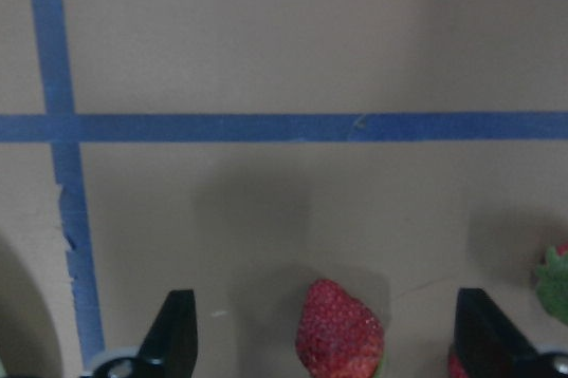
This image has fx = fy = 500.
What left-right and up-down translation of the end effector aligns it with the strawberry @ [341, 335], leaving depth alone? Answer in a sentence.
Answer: The gripper is lined up with the strawberry @ [341, 335] once it moves 0.006 meters right and 0.011 meters down.
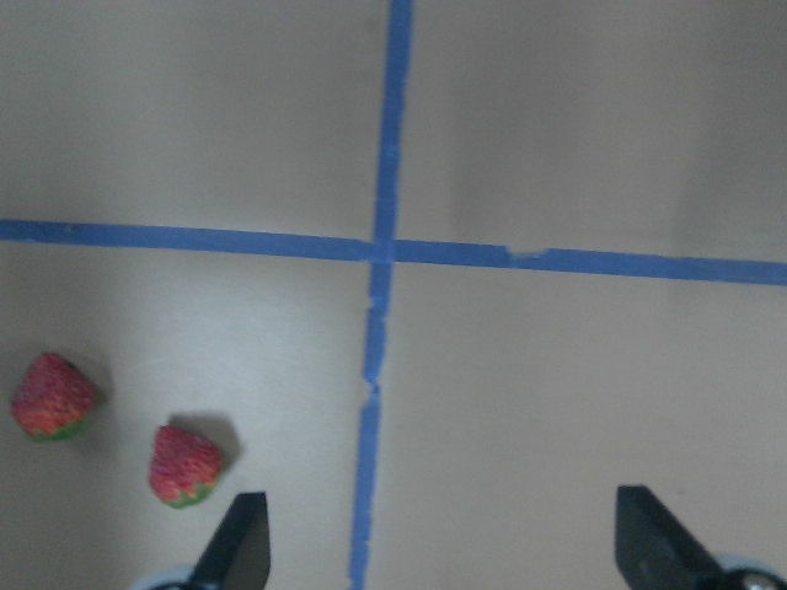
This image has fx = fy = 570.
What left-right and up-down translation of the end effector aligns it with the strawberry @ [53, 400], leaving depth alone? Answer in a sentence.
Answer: The gripper is lined up with the strawberry @ [53, 400] once it moves 0.161 meters left and 0.004 meters up.
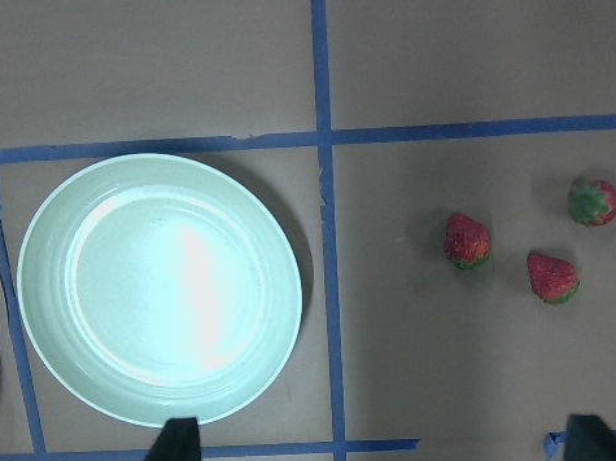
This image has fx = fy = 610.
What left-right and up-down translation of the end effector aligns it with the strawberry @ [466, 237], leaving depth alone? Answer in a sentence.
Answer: The gripper is lined up with the strawberry @ [466, 237] once it moves 0.069 meters right and 0.020 meters up.
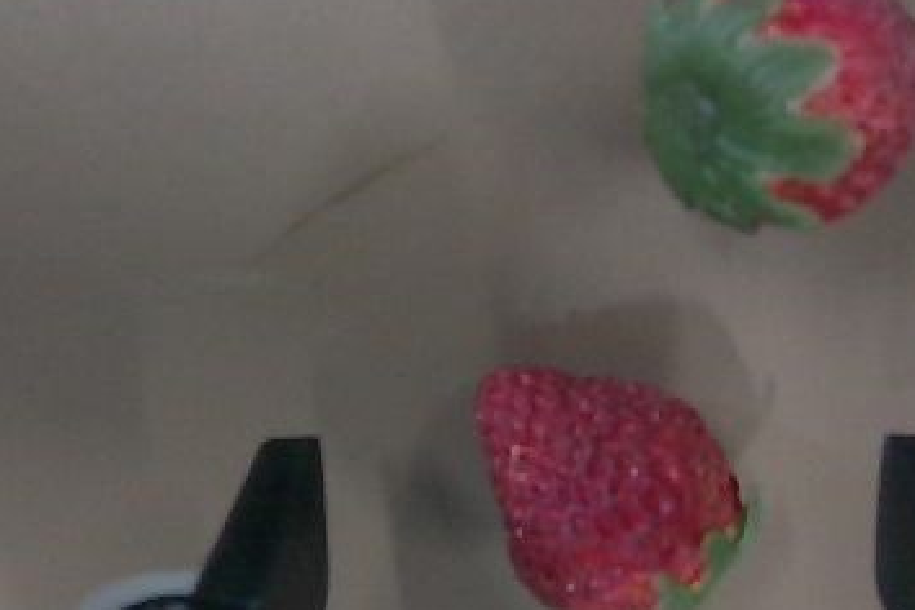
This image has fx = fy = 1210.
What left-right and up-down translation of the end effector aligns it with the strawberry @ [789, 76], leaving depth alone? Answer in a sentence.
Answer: The gripper is lined up with the strawberry @ [789, 76] once it moves 0.017 meters right and 0.058 meters up.
